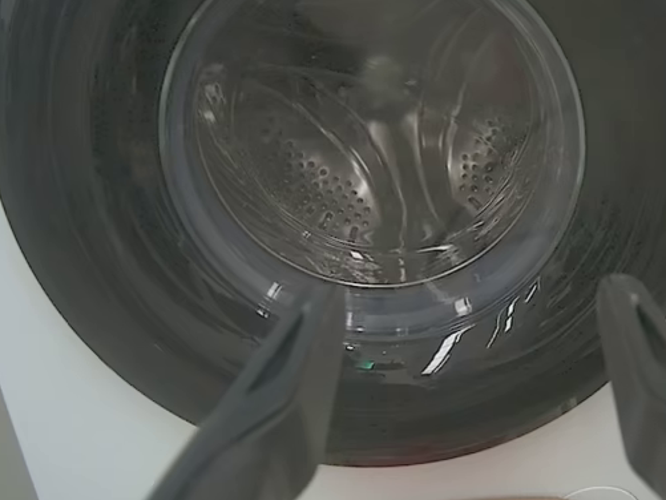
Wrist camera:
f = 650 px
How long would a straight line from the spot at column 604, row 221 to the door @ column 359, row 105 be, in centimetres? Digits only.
19.7
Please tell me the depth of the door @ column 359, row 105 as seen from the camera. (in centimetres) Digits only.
47.6
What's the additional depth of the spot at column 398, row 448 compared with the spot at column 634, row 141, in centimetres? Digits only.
11.1
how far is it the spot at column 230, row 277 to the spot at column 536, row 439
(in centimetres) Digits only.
28.8
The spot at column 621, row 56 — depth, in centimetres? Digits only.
37.9
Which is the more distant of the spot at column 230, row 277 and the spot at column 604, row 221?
spot at column 230, row 277
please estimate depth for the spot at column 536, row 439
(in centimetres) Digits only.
55.3
